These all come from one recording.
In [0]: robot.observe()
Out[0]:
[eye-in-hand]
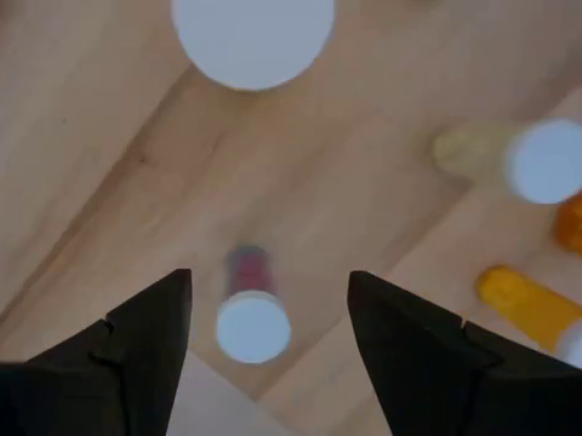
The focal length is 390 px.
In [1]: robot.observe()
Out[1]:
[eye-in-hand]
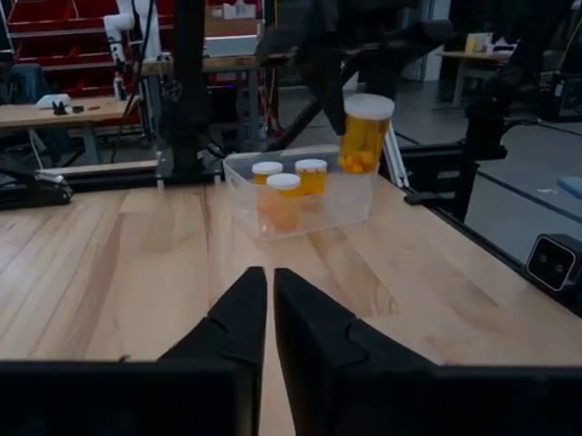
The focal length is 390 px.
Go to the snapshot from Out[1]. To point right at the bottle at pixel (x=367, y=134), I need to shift 0.114 metres to the right and 0.006 metres up.
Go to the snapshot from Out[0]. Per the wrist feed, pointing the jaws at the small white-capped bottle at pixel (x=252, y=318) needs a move down.
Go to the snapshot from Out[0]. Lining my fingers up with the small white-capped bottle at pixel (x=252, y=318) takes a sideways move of 0.006 metres to the left.
